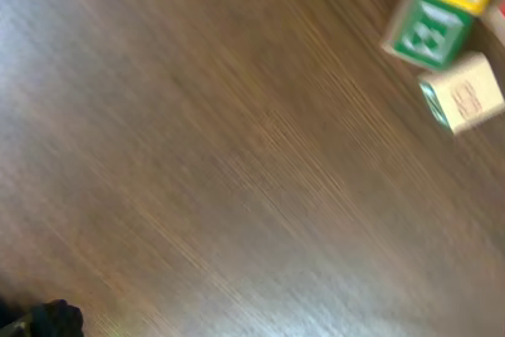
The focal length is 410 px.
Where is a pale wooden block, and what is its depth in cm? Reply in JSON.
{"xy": [461, 89], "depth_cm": 21.2}
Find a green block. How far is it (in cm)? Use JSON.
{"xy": [430, 37], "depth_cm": 20.6}
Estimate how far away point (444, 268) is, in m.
0.281
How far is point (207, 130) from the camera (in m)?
0.259
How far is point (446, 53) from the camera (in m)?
0.208
